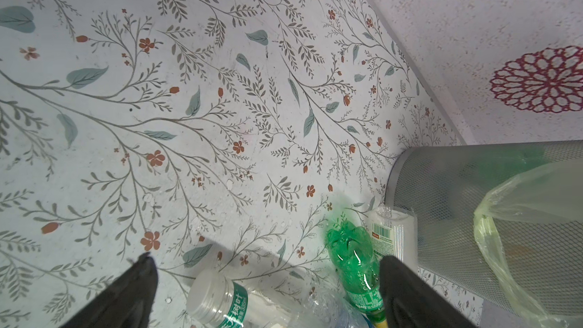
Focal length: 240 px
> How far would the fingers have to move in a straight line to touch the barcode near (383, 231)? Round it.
From the fingertips, the distance to the barcode near (383, 231) comes to 33 centimetres.
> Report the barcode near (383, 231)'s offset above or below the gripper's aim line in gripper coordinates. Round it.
The gripper's vertical error to the barcode near (383, 231), expressed in its own frame, is 19 centimetres down.
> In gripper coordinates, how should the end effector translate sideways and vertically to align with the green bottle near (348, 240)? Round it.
To center the green bottle near (348, 240) on the tool axis, the gripper moves 11 centimetres to the right and 17 centimetres down.
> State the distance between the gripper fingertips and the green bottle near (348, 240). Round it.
The Euclidean distance from the gripper fingertips to the green bottle is 26 centimetres.
